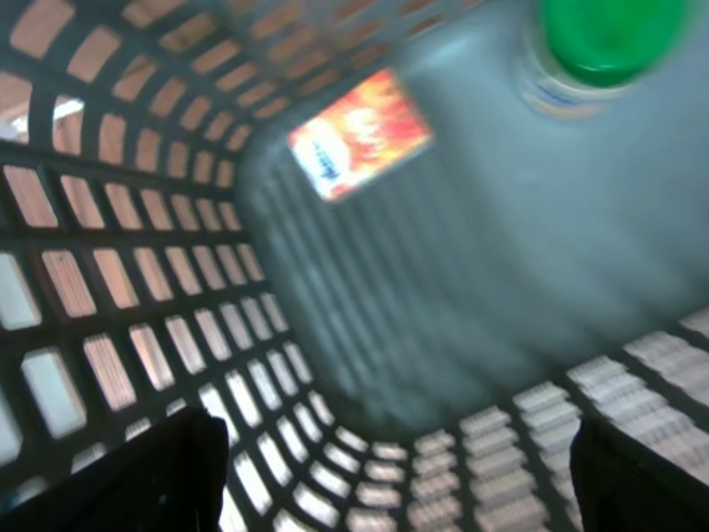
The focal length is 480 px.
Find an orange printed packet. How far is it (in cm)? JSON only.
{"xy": [370, 130], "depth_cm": 29.1}
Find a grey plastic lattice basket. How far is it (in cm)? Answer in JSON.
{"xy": [114, 110], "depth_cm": 21.2}
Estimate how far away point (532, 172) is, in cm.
30.8
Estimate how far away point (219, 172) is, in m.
0.30
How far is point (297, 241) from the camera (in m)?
0.33
